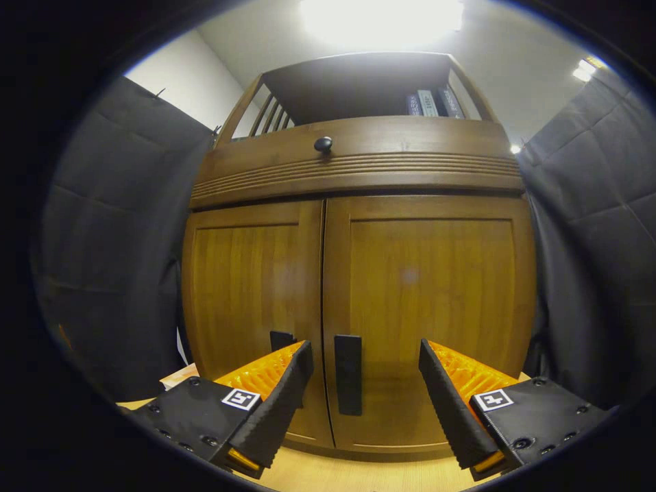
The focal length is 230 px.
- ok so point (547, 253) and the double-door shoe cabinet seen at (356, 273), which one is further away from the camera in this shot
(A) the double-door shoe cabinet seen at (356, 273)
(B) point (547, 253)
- (B) point (547, 253)
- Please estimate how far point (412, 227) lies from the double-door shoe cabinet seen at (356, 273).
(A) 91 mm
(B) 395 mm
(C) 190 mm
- (A) 91 mm
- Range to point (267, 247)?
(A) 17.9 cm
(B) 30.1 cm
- (B) 30.1 cm
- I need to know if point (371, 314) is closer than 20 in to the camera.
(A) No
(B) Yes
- (B) Yes
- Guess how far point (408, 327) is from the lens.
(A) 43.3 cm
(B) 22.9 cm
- (B) 22.9 cm
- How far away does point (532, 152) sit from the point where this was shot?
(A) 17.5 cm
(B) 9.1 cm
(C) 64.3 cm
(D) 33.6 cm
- (C) 64.3 cm
